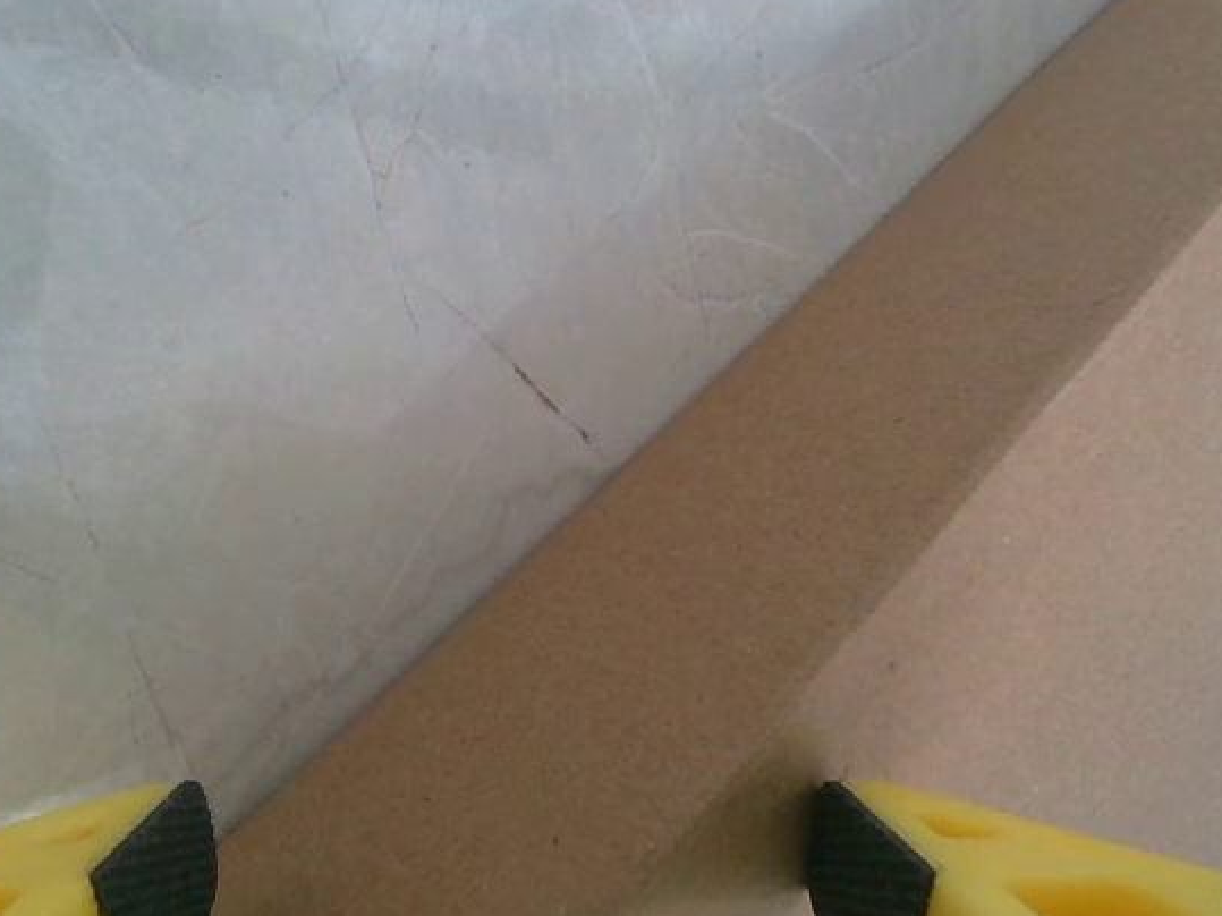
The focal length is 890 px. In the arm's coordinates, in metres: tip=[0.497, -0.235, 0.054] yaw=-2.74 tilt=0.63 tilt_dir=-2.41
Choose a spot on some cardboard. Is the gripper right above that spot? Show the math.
Cardboard: at (413, 887)
Going straight down, the gripper lands at: (507, 829)
Error right in the image ≈ -0.012 m
Error up in the image ≈ -0.001 m
Image right, in the arm's axes = (cos(yaw), sin(yaw)) = (cos(-2.74), sin(-2.74)) = (-0.920, -0.391)
Image up, in the arm's axes = (-sin(yaw), cos(yaw)) = (0.391, -0.920)
Move = error right × image right + error up × image up = -0.012 × (-0.920, -0.391) + (-0.001) × (0.391, -0.920) = (0.011, 0.006) m
New position = tip + move = (0.497, -0.235) + (0.011, 0.006) = (0.508, -0.229) m
Length of the move = √(0.011² + 0.006²) = 0.013 m
Lined up (within 0.02 m)? 0.013 < 0.02, so yes
